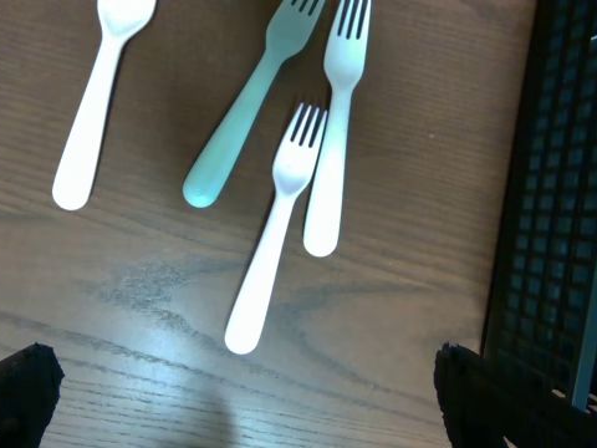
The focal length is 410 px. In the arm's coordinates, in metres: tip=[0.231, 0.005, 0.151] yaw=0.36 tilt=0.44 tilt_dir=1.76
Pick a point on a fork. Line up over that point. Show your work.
Fork: at (296, 156)
Spot straight below the gripper: (221, 270)
Error right in the image ≈ 0.046 m
Error up in the image ≈ 0.072 m
Image right, in the arm's axes = (cos(yaw), sin(yaw)) = (cos(0.36), sin(0.36)) = (0.936, 0.352)
Image up, in the arm's axes = (-sin(yaw), cos(yaw)) = (-0.352, 0.936)
Move = error right × image right + error up × image up = 0.046 × (0.936, 0.352) + 0.072 × (-0.352, 0.936) = (0.018, 0.084) m
Goal = tip + move = (0.231, 0.005) + (0.018, 0.084) = (0.249, 0.089) m
Length of the move = √(0.018² + 0.084²) = 0.086 m
Lined up before moving (within 0.02 m)? 0.086 ≥ 0.02, so no
